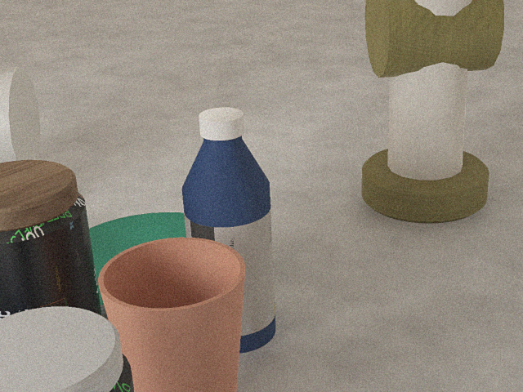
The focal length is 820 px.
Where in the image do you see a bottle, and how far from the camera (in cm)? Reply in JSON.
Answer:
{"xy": [234, 215], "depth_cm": 54.6}

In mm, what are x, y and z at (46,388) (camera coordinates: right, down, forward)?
(-87, 78, 329)

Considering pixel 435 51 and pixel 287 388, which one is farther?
pixel 435 51

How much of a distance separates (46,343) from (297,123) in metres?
0.710

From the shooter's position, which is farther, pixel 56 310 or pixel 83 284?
pixel 83 284

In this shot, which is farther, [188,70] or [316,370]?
[188,70]

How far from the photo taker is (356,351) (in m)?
0.588

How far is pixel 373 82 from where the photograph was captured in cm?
118.5

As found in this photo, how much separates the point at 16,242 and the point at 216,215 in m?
0.132

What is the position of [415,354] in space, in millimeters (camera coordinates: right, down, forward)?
(110, 113, 581)

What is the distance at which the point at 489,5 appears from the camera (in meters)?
0.701

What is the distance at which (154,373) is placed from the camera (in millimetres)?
465

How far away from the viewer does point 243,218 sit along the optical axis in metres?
0.549

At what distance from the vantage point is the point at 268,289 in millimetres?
587

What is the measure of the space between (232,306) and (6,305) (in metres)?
0.143

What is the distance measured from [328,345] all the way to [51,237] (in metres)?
0.221

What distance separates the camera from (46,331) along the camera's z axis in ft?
1.202

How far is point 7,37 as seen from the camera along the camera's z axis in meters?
1.544
